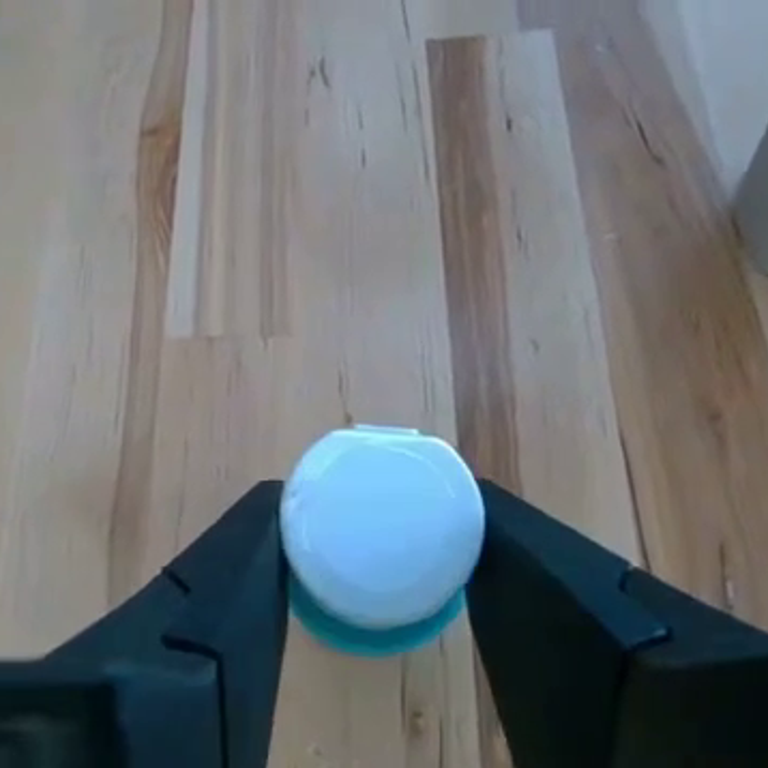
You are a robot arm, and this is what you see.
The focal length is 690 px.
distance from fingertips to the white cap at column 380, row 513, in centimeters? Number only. 2.0
